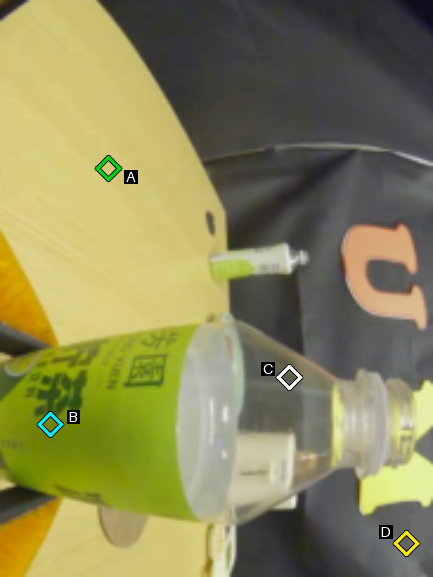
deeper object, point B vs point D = Point D.
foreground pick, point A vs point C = Point C.
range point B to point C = 7.9 centimeters.
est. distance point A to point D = 99.5 centimeters.
